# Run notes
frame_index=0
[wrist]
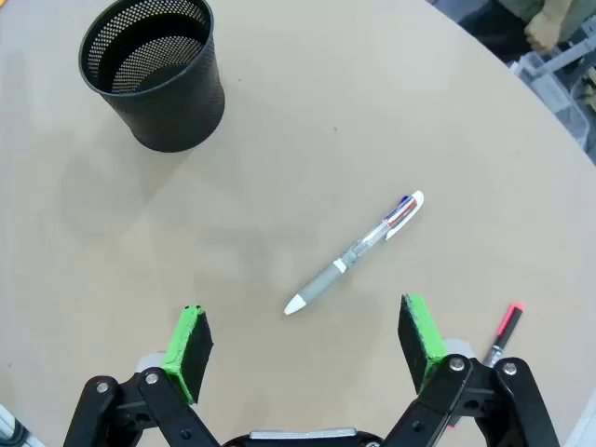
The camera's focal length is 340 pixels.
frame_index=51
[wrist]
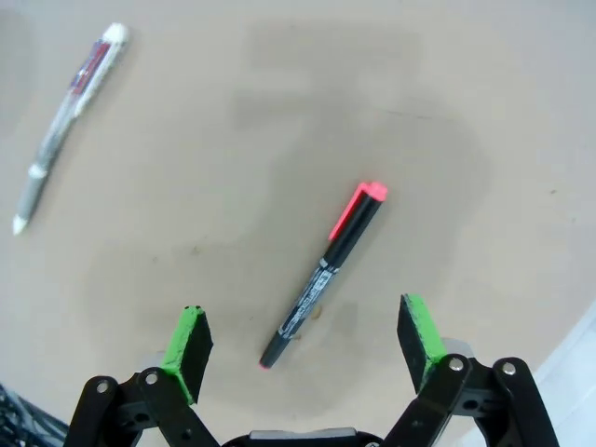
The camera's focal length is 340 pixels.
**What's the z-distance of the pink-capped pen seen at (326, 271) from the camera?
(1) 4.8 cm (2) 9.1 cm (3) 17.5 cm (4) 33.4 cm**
3

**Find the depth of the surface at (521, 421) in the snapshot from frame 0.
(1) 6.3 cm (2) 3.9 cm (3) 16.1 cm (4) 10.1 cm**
1

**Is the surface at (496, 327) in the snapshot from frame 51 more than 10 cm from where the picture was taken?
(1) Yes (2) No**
1

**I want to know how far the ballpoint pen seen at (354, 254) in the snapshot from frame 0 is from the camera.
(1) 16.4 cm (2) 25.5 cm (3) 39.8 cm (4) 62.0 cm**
2

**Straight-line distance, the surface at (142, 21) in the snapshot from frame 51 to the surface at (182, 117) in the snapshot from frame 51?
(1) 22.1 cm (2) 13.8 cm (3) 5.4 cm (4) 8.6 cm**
3

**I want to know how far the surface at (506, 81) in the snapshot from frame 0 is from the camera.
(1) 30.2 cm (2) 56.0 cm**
1

